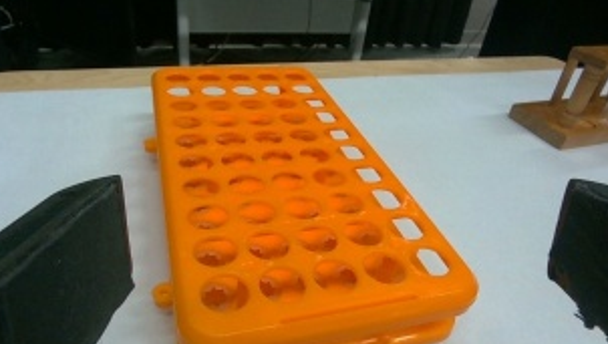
(1) Report the depth value at pixel x=83, y=127. Roughly is fine.
Solution: 0.3 metres
(2) Which is farther from the spot the photo was taken from, pixel x=290, y=9 or pixel x=554, y=105?
Solution: pixel x=290, y=9
(3) Camera distance of pixel x=258, y=29? Roughly is fine.
Solution: 1.8 metres
(4) what is distance of pixel x=180, y=19 to the camera
Roughly is fine.
Solution: 1.6 metres
(5) depth of pixel x=298, y=47
Roughly is fine.
Solution: 2.4 metres
(6) Taking depth into account, what's the distance between pixel x=174, y=332 and pixel x=83, y=127? Roughly is fine.
Solution: 0.2 metres
(7) distance camera pixel x=174, y=332
Roughly is fine.
Solution: 0.2 metres
(8) Work out how far pixel x=290, y=9 is from pixel x=554, y=105. Roughly is fine.
Solution: 1.5 metres
